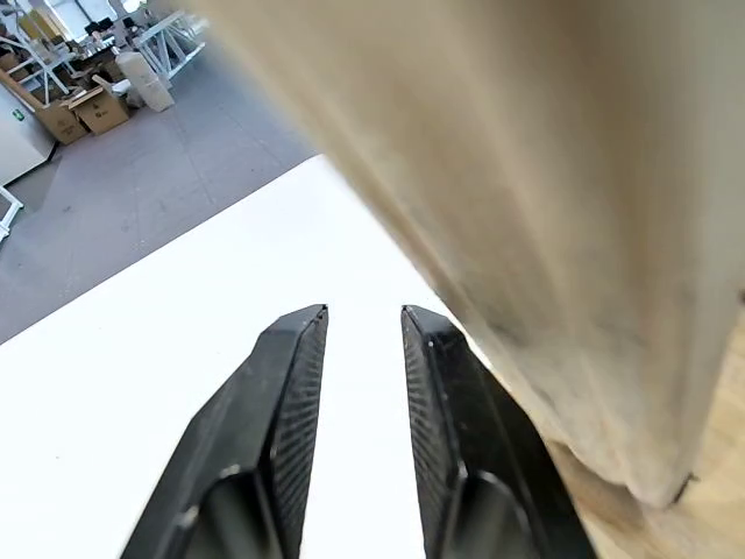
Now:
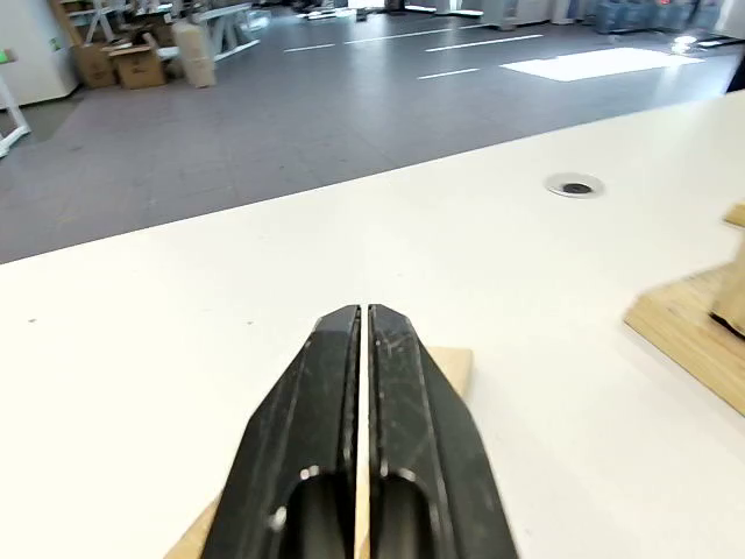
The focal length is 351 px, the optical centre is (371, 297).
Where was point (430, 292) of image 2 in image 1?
hidden
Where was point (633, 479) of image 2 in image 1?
out of view
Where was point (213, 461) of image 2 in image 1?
out of view
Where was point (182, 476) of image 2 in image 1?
out of view
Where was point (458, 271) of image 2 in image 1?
hidden
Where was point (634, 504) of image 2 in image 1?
out of view
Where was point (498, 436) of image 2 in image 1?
out of view
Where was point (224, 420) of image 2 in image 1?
out of view
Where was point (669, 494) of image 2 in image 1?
out of view
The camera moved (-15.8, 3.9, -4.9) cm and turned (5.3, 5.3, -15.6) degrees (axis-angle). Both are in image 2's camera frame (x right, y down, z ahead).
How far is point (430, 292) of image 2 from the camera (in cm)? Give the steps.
In image 1: hidden, so can't triangulate
Depth by eye ≈ 27.3 cm
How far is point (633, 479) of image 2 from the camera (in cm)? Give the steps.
In image 1: out of view, so can't triangulate
Depth by eye ≈ 16.8 cm
